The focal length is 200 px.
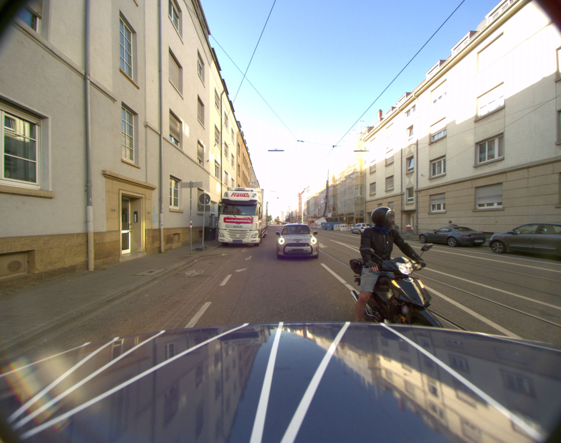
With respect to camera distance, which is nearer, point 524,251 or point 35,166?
point 35,166

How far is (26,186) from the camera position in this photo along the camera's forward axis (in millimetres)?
4433

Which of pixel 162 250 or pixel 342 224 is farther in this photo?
pixel 342 224

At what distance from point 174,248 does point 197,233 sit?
3097 millimetres

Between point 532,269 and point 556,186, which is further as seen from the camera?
point 556,186

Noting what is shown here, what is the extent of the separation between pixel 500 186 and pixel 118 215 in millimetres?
20969

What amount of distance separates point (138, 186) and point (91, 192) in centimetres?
184

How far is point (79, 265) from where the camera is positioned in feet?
17.6

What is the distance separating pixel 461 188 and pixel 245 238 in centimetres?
1702

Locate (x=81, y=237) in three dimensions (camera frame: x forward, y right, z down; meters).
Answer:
(5.41, -5.49, 0.37)

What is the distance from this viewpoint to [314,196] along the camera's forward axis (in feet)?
200

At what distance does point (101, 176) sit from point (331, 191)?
41035mm

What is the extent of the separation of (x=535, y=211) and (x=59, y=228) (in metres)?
20.7

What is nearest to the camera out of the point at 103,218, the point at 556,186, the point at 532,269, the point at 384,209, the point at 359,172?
the point at 103,218

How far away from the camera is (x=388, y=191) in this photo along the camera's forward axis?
25.2 m

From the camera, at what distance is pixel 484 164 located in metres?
13.7

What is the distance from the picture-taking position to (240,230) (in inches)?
450

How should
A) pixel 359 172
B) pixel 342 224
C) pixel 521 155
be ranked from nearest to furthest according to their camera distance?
pixel 521 155
pixel 359 172
pixel 342 224

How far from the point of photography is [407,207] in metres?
21.6

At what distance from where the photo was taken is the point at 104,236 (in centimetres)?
614

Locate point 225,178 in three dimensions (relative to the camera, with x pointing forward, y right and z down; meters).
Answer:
(22.73, -6.44, -5.24)

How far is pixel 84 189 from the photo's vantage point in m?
5.39

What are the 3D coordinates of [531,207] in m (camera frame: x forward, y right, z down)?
(11.23, 14.26, -0.89)
